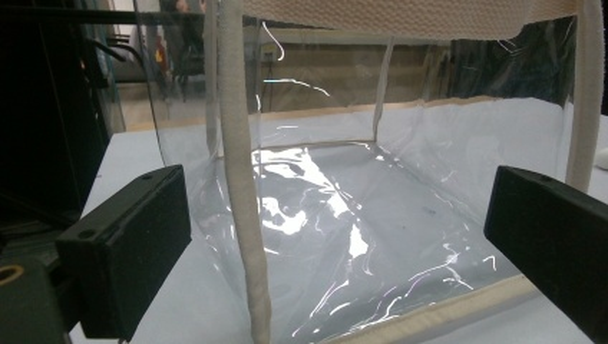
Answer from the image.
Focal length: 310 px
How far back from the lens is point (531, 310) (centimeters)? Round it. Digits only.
19

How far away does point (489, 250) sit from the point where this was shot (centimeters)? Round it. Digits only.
23

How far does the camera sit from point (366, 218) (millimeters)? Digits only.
260

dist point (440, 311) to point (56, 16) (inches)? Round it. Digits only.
40

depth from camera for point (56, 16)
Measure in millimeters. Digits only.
761

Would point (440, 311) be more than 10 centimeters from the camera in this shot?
yes

